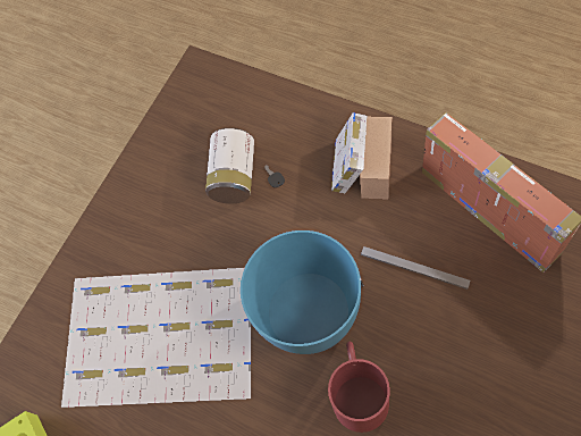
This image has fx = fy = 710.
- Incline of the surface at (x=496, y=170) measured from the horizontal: 0°
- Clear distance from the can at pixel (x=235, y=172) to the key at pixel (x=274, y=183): 1.0 in
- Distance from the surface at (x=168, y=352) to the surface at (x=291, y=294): 8.4 in
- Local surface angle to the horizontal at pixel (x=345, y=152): 68°
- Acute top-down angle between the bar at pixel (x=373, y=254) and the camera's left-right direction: 22°
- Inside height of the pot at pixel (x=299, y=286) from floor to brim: 4.9 in
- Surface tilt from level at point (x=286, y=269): 75°
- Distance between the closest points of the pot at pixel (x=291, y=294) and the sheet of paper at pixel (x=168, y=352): 1.0 in
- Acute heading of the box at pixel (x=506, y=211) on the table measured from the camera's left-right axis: 47°
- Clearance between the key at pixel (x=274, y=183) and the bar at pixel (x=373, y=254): 7.1 in
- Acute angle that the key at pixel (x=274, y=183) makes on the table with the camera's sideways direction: 57°
